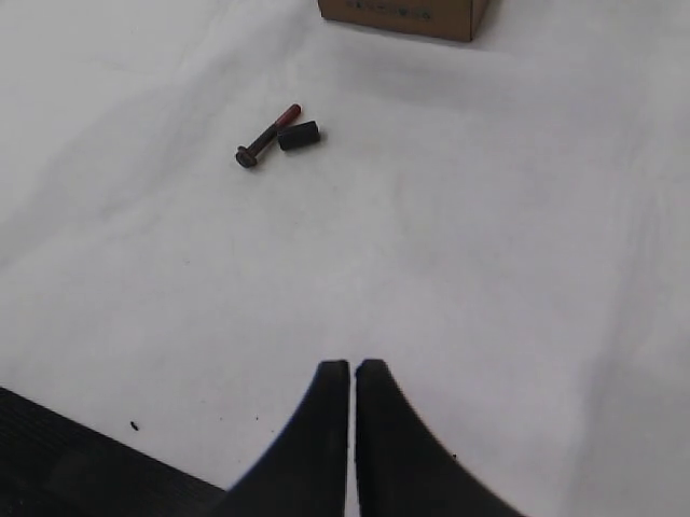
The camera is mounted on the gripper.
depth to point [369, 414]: 91 mm
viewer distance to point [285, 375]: 372 mm
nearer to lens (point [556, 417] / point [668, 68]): point [556, 417]
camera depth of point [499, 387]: 345 mm
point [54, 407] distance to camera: 391 mm
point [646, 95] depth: 424 mm
